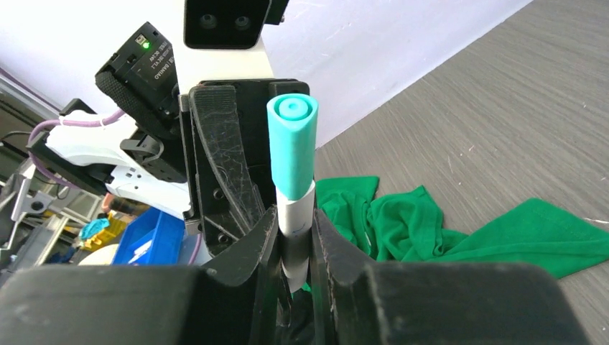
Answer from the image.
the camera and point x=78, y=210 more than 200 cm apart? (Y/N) Y
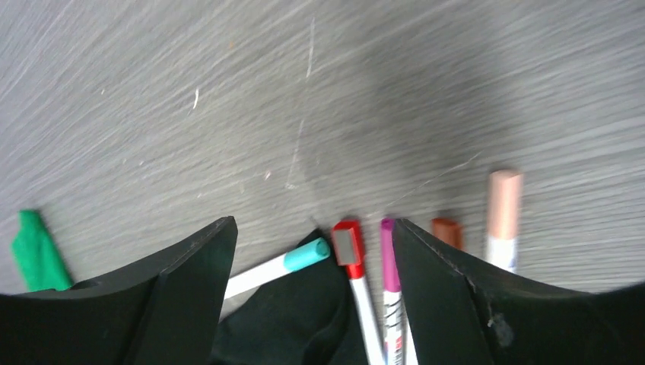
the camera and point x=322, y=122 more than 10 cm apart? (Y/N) Y
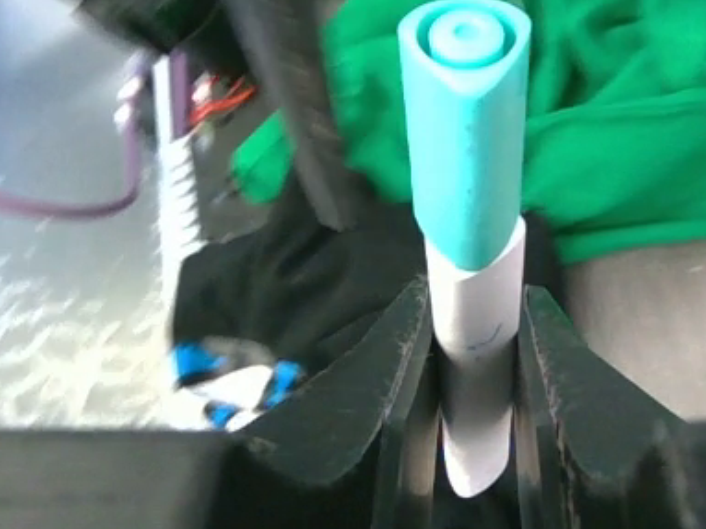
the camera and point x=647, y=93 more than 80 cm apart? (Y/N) N
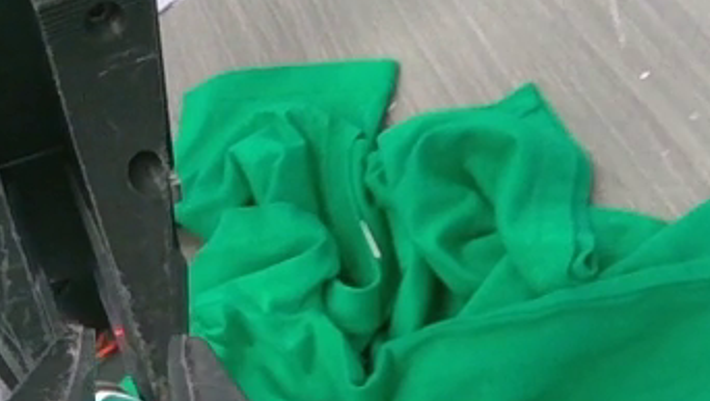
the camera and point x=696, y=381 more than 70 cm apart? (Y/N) N
